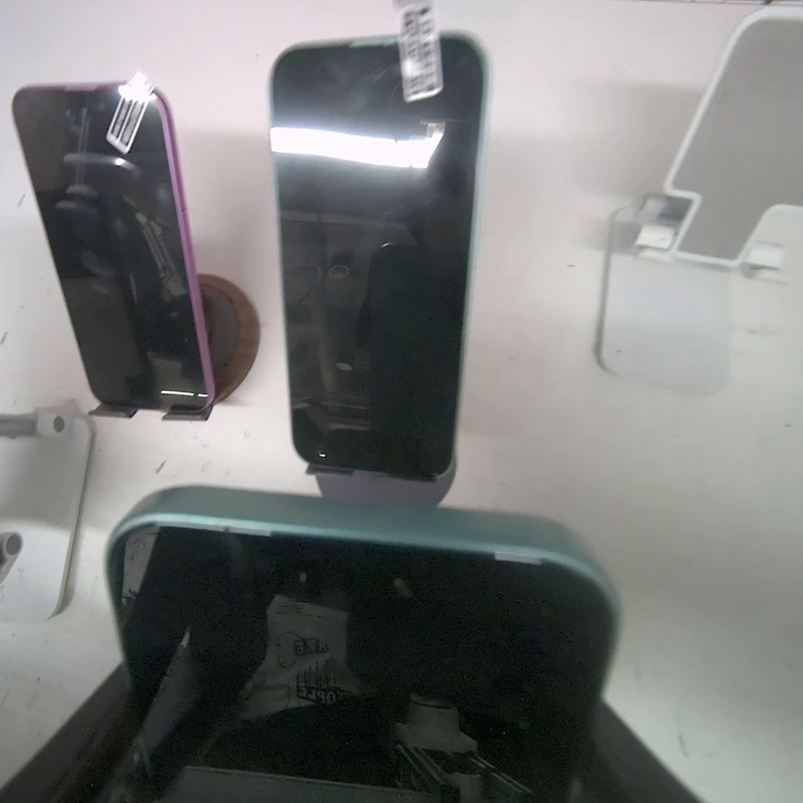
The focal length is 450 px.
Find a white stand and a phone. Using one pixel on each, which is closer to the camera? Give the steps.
White stand: at (39, 456), depth ≈ 28.3 cm
Phone: at (373, 157), depth ≈ 15.0 cm
Depths: 15.0 < 28.3
Answer: phone
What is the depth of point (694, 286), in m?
0.273
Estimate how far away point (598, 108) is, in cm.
32.9
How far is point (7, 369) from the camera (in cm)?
31.3
